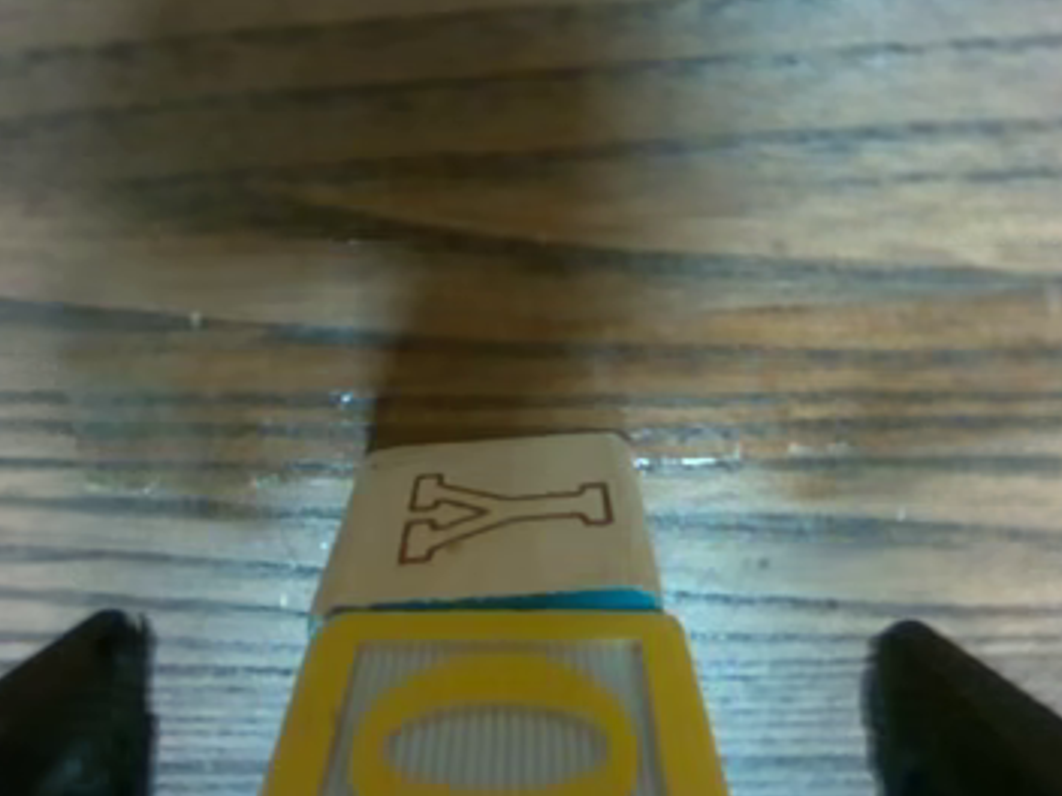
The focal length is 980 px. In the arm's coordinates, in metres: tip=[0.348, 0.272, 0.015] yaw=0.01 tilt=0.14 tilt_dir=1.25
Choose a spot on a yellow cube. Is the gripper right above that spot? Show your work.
Yellow cube: pixel (496, 731)
Going straight down, the gripper lands at: (529, 554)
Offset right in the picture ≈ -0.003 m
Offset up in the picture ≈ 0.013 m, after correcting for the viewing angle (in raw pixels, the point is below the landing spot)
Picture right, in the arm's axes = (cos(yaw), sin(yaw)) = (cos(0.01), sin(0.01)) = (1.000, 0.010)
Picture up, in the arm's axes = (-sin(yaw), cos(yaw)) = (-0.010, 1.000)
Move = offset right · picture right + offset up · picture up = -0.003 · (1.000, 0.010) + 0.013 · (-0.010, 1.000) = (-0.003, 0.013) m
New position = tip + move = (0.348, 0.272) + (-0.003, 0.013) = (0.345, 0.285) m
Length of the move = √((-0.003)² + 0.013²) = 0.013 m
Lined up (within 0.02 m)? 0.013 < 0.02, so yes
